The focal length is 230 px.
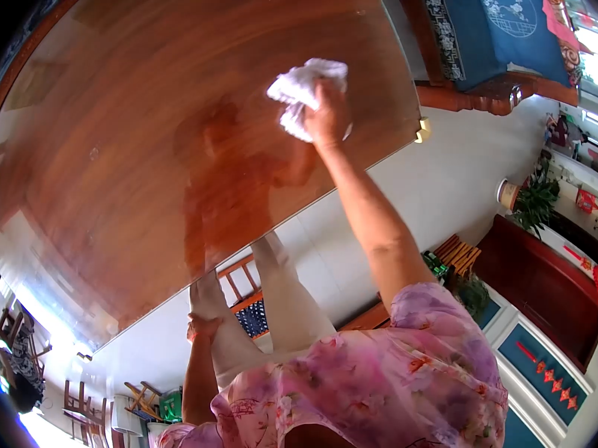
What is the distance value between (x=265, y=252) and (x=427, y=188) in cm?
181.9

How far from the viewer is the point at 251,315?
98.0 centimetres

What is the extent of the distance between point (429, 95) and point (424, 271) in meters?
1.006

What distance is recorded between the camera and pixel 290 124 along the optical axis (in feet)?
1.334

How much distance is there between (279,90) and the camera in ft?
1.186

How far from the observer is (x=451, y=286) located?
1660 mm

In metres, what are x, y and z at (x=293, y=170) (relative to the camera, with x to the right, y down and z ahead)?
(-0.017, -0.154, 0.647)

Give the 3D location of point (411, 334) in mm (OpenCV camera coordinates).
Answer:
(113, 114, 194)

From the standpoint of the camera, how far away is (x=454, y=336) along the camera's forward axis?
16.7 cm

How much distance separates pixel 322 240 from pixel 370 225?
3.033ft

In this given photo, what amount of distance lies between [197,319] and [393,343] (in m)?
0.539

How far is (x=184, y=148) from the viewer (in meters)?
0.409

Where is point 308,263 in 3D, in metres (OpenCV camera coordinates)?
(0.055, 0.223, 1.297)

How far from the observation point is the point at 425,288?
240 mm

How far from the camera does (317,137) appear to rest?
0.394 meters

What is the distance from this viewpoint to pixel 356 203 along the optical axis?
0.360 meters
